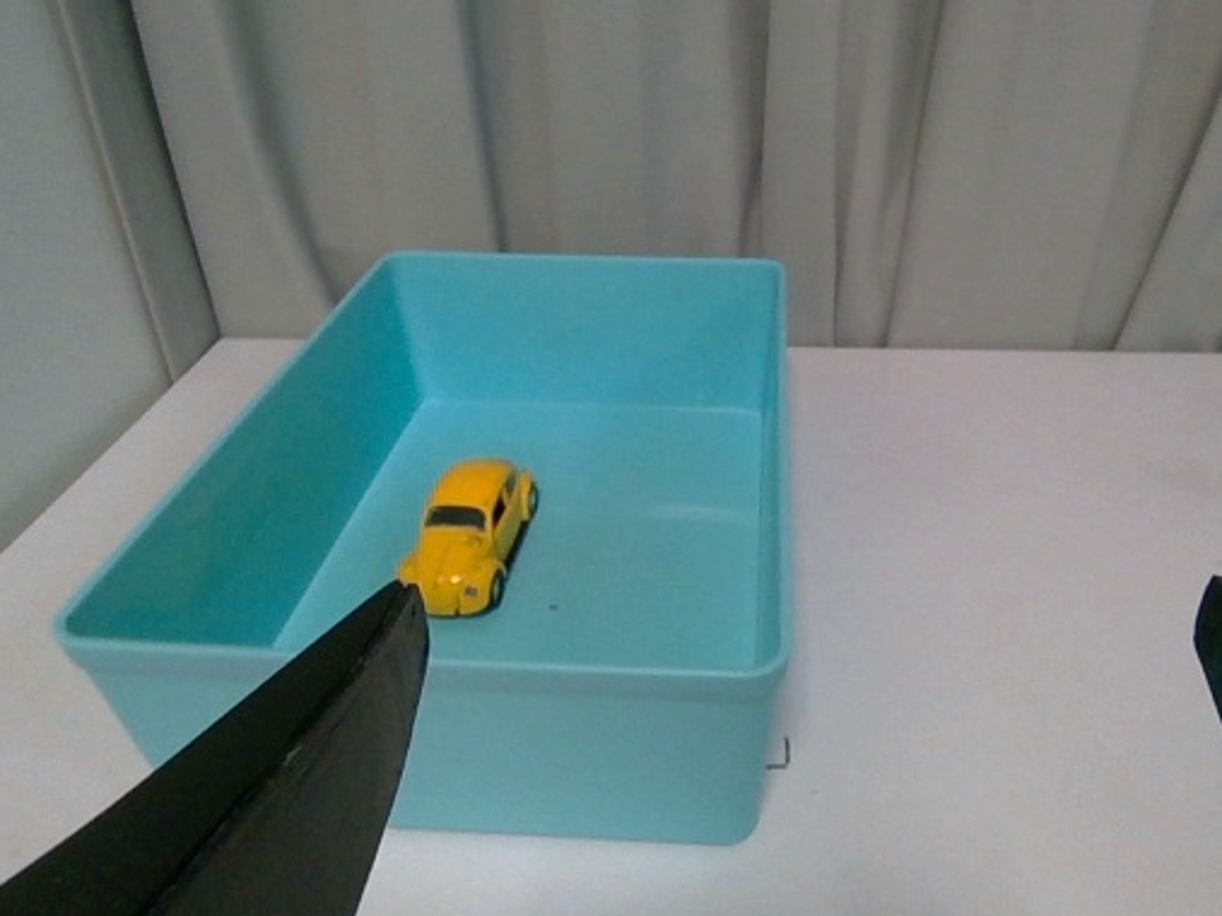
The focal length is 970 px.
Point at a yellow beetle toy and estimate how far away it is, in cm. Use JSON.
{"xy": [473, 536], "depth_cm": 43.4}
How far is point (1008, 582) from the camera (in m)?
0.476
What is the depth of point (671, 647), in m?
0.427
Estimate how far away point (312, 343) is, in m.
0.466
